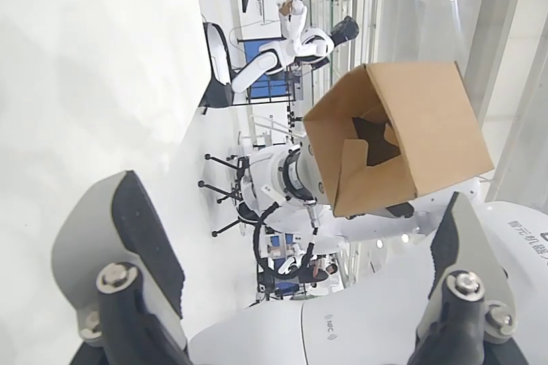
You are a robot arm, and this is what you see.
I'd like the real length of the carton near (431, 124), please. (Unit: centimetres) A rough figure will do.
Around 11 centimetres.

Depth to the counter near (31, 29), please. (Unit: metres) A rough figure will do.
Around 0.18 metres.

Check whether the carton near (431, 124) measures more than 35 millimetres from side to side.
Yes.

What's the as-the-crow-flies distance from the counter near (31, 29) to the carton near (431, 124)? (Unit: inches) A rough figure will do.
Around 10 inches.

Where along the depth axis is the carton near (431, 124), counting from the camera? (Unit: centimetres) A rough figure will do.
Around 19 centimetres.

